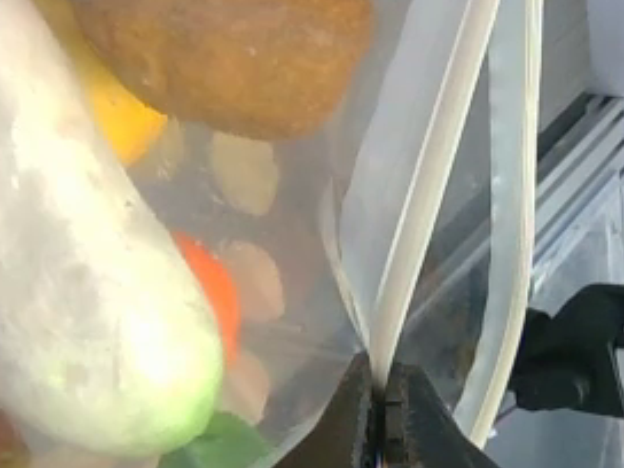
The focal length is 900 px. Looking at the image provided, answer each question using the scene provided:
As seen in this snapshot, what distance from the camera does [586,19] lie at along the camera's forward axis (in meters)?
0.756

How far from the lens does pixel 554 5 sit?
27.83 inches

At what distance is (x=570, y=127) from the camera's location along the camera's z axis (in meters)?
0.790

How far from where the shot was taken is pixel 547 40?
71.0 cm

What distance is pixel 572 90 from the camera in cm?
75.8
